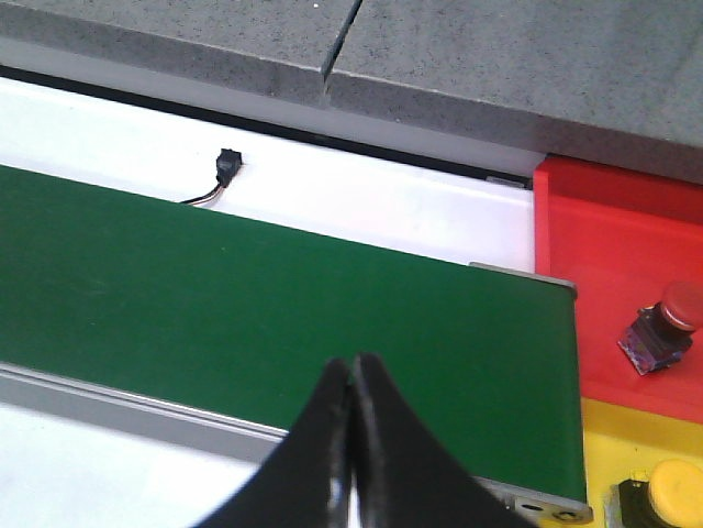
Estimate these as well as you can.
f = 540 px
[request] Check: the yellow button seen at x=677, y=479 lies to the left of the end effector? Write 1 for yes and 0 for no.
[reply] 0
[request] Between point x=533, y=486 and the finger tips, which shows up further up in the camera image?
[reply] the finger tips
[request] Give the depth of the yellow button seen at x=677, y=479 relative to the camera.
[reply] 12.0 inches
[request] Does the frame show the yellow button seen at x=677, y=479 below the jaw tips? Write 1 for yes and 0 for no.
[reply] 1
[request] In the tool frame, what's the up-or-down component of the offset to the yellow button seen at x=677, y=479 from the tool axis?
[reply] down: 6.1 inches
